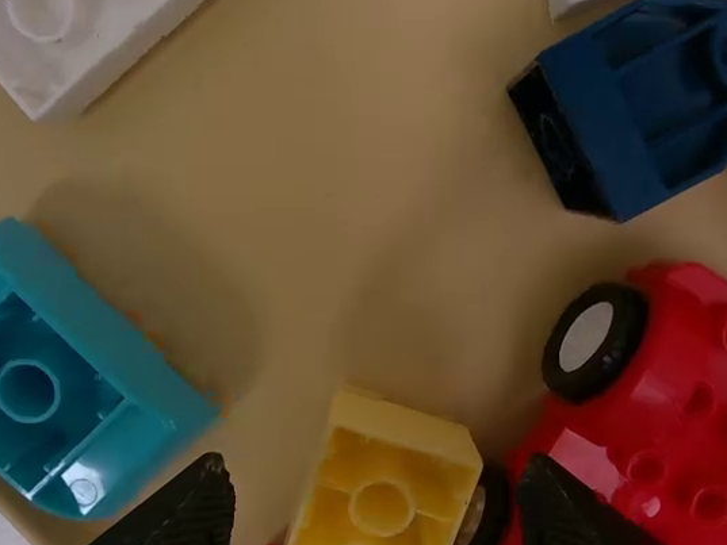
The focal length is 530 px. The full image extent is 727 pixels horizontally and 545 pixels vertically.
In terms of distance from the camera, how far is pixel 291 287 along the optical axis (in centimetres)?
12.5

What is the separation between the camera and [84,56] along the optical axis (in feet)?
0.358

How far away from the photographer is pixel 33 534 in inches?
4.63

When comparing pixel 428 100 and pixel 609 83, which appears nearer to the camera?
pixel 609 83

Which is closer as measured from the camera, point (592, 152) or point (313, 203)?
point (592, 152)

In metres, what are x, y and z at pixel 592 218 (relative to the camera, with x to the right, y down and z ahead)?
(0.053, -0.013, 0.123)

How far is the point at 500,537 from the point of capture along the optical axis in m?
0.104

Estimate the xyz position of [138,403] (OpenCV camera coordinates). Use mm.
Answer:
(-44, 26, 102)

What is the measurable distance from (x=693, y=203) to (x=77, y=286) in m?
0.141

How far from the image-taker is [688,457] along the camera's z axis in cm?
10.5

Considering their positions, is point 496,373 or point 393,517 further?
point 496,373

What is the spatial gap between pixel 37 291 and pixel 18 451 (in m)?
0.033

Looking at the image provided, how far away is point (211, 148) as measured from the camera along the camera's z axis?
12.1 cm

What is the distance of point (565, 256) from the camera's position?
0.124 meters

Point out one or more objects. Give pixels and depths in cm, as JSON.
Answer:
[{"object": "teal block", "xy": [62, 371], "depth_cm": 10.5}, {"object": "yellow block", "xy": [379, 511], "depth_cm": 10.7}, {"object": "white block", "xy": [76, 19], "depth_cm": 10.8}, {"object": "red wheeled block", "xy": [684, 425], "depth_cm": 10.4}]

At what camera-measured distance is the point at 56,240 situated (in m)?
0.123

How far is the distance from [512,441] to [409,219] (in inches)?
2.38

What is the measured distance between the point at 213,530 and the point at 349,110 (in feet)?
0.292
